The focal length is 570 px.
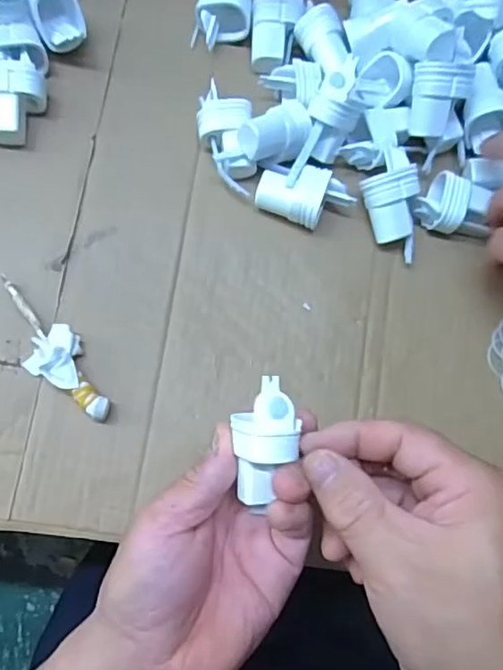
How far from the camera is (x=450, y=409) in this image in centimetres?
38.1

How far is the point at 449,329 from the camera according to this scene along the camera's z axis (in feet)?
1.30

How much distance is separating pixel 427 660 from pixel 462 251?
276 mm

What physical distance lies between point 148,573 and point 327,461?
0.317ft

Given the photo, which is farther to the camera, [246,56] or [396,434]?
[246,56]

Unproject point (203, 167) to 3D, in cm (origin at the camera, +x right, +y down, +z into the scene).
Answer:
(-3.3, -11.3, 40.4)

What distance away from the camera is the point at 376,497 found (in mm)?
237

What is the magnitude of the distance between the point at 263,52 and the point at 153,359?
0.23 metres

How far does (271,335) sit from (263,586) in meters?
0.17

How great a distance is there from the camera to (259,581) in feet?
0.89

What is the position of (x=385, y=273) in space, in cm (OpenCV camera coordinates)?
(9.1, -4.1, 40.0)

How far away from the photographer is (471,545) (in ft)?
0.71

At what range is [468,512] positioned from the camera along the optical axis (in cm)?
22.6

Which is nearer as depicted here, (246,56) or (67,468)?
(67,468)

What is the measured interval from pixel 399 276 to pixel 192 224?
14.5 centimetres

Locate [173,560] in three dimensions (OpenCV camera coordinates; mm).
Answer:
(-36, 105, 256)

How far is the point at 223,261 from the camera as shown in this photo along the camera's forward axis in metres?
0.39

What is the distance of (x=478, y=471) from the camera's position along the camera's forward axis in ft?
0.77

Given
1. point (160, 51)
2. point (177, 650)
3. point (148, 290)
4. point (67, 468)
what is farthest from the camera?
point (160, 51)

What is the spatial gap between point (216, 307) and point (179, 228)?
0.06m

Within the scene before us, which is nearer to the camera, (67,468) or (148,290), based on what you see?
(67,468)

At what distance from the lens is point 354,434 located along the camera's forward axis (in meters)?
0.26

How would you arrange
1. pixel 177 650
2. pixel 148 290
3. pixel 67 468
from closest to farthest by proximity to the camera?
pixel 177 650, pixel 67 468, pixel 148 290
